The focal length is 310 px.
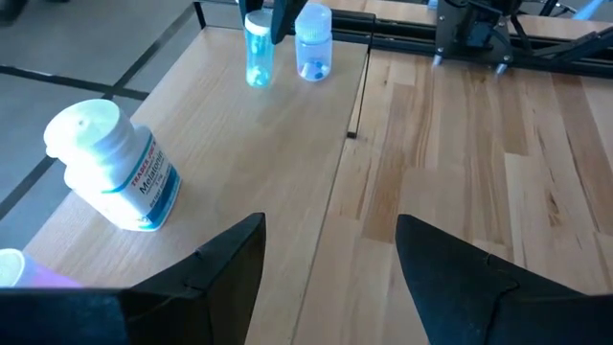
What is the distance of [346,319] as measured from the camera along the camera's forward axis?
31.8 centimetres

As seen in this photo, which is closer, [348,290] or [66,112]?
[66,112]

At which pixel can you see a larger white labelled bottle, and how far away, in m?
(109, 168), 0.168 m

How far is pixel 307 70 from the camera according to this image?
299 mm

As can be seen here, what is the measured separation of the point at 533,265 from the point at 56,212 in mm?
459

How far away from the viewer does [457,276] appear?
0.237 feet

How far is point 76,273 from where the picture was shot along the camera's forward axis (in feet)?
0.667

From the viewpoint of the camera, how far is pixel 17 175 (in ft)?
4.953

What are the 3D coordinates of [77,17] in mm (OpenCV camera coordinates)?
(-1741, -1184, 2307)

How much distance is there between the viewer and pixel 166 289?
0.057 m

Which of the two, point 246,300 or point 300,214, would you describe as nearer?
point 246,300

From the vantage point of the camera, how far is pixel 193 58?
0.338 m

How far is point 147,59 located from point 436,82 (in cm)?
201.5

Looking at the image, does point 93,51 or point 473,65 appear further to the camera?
point 93,51

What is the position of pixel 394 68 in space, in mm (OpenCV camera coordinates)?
(152, -189, 549)

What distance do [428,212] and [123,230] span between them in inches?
12.81

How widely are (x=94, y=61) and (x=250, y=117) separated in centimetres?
228.1

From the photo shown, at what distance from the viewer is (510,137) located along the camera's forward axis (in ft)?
1.467
